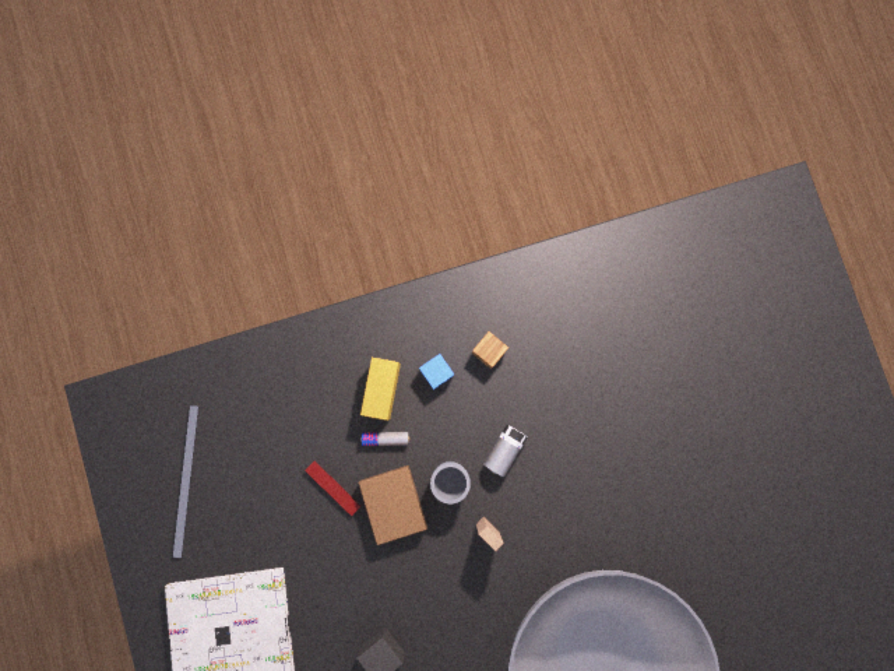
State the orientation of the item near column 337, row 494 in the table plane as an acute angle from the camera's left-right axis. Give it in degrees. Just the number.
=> 43
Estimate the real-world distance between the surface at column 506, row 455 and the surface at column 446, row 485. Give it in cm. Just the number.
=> 7
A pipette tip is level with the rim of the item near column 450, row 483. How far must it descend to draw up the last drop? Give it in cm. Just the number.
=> 3
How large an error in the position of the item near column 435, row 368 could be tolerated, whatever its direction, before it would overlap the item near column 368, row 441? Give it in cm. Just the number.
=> 5
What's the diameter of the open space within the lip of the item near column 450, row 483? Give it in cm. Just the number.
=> 3
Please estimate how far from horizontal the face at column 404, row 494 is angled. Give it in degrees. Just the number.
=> 0
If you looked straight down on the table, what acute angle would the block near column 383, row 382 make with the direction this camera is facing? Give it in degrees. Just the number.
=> 10
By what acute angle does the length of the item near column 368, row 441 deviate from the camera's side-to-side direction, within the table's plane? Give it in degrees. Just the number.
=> 1
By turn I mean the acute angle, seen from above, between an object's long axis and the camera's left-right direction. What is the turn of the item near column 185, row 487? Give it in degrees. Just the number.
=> 86
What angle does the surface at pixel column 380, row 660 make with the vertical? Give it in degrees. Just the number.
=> 90
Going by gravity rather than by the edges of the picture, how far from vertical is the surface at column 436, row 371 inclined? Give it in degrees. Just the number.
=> 90
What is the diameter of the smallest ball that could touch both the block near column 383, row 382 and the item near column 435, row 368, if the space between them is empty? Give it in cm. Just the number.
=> 2
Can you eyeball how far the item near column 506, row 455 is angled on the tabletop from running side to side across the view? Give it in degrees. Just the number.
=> 59
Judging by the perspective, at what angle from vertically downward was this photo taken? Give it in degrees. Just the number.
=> 6
